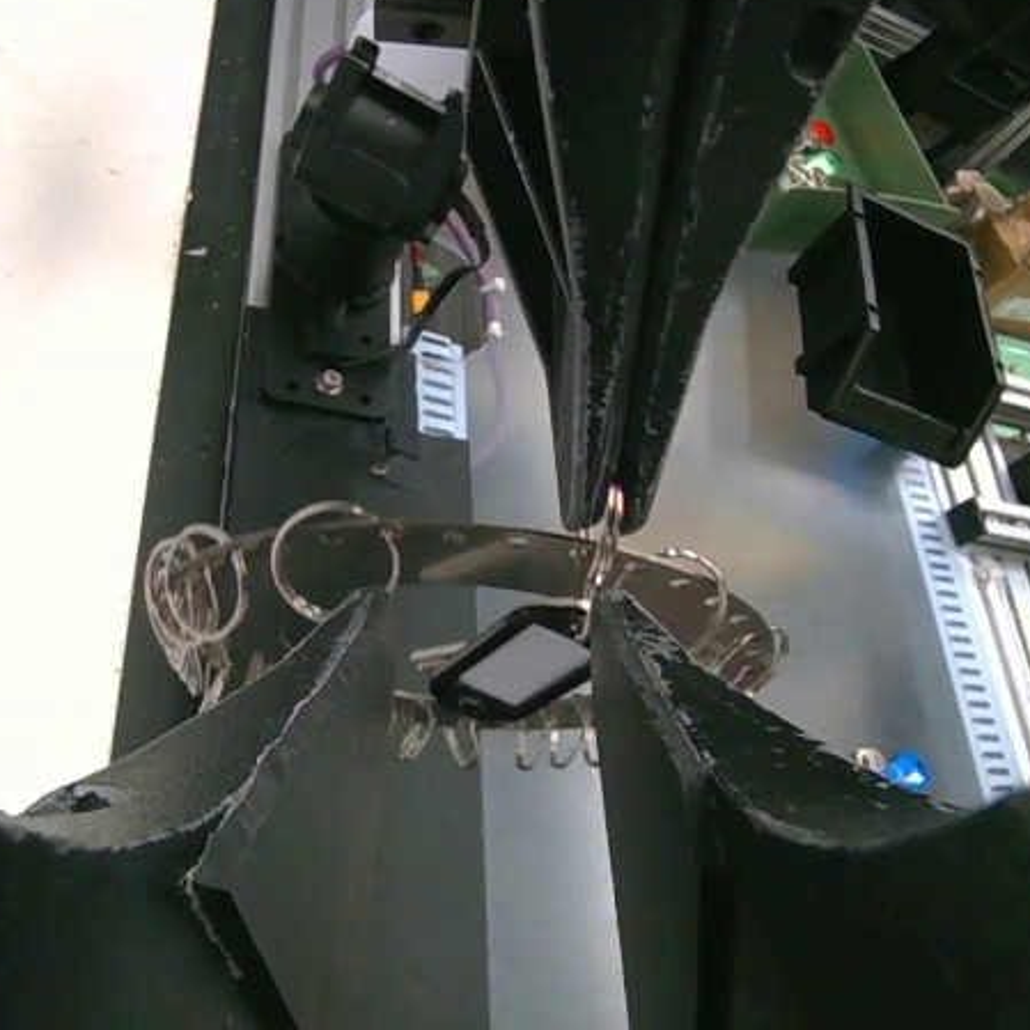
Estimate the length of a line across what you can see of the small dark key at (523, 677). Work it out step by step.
Real size ≈ 1.7 cm
Endpoints: (492, 625), (542, 708)
Apparent size = sqrt((542 - 492)^2 + (708 - 625)^2) = 97 px
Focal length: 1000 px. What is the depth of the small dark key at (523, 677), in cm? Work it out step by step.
Depth = focal length * real size / apparent size = 1000 * 1.7 / 97 = 17.5 cm
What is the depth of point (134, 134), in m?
0.563
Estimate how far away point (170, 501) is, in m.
0.468
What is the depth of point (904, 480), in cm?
71.0
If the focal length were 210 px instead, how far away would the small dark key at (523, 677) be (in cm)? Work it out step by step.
Depth = focal length * real size / apparent size = 210 * 1.7 / 97 = 3.7 cm
